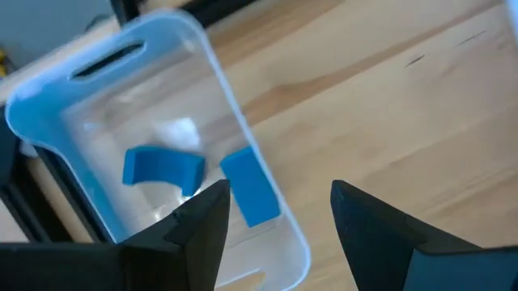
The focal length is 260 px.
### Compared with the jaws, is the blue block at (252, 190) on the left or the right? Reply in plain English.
Easy: left.

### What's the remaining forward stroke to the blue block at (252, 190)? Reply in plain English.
Approx. 10cm.

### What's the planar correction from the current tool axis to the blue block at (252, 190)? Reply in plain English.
Move the gripper 2cm to the left and 5cm down.

